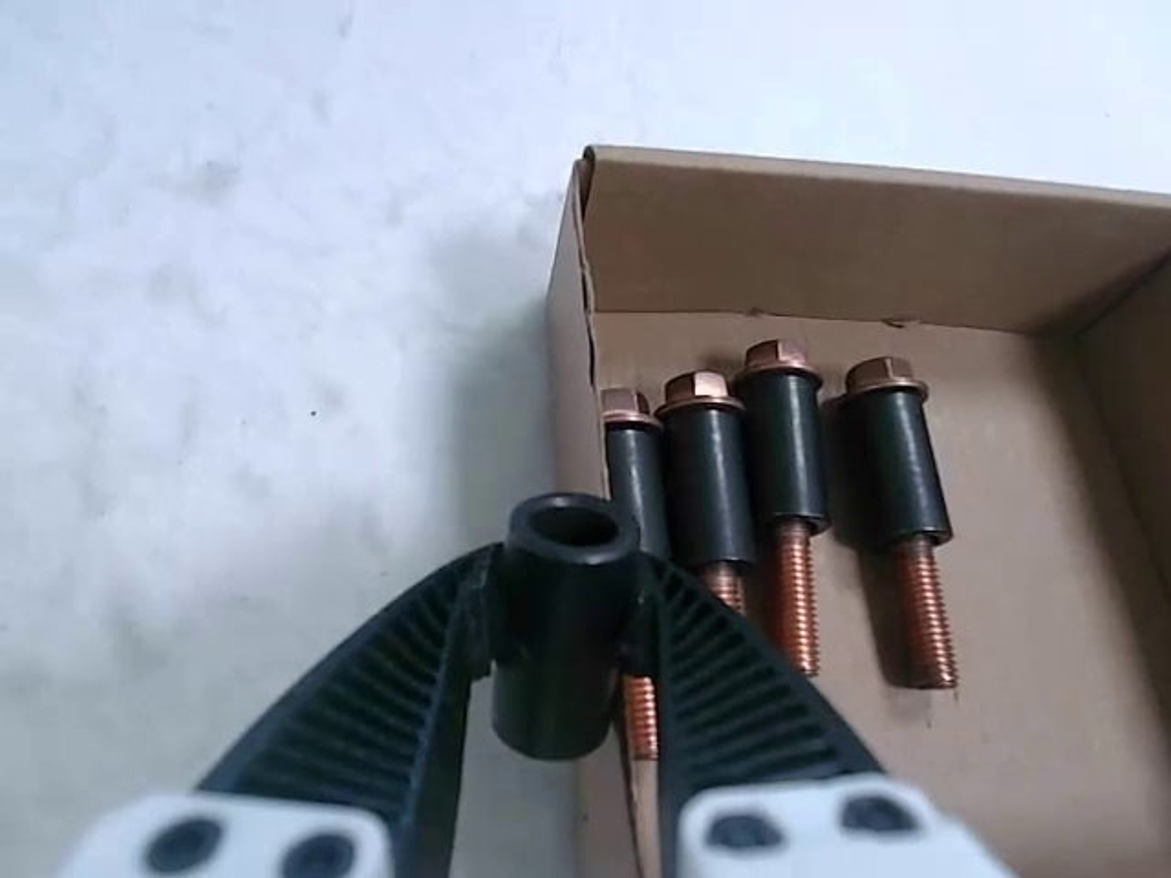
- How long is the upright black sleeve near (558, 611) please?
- 4.2 cm.
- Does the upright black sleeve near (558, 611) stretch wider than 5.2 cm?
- No.
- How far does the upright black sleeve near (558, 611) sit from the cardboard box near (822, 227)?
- 11.7 cm.
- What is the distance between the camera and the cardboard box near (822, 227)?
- 19.0 cm.
